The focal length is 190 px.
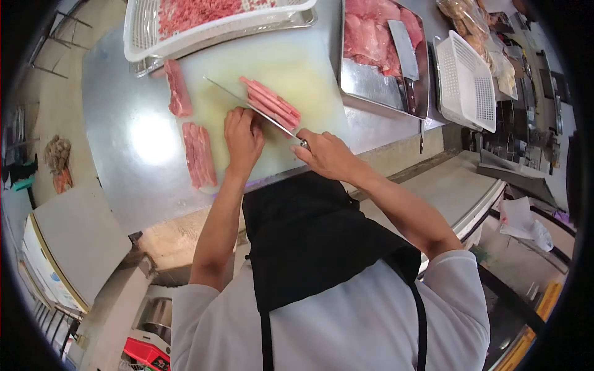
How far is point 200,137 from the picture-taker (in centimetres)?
36.7

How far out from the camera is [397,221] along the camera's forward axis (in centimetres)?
29.9

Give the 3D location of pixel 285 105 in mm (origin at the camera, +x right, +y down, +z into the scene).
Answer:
(-11, -157, 383)

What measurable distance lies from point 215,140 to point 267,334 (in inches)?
15.13

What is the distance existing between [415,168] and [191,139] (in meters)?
1.71

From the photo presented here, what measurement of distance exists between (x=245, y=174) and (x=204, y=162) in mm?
98

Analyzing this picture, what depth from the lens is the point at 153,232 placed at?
1.28 meters

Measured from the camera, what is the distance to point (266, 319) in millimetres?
159

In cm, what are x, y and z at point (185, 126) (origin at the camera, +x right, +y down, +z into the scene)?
(-22.0, -11.3, 34.5)

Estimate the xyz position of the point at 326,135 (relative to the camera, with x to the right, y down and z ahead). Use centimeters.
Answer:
(6.6, -8.1, 33.8)

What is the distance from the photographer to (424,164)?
146.9 centimetres

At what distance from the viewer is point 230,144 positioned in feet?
1.18

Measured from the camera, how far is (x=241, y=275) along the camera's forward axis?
252 mm

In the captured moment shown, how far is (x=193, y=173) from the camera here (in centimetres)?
37.5

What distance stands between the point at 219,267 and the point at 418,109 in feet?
2.21

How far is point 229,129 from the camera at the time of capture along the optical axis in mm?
354

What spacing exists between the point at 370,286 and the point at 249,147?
31.3 centimetres
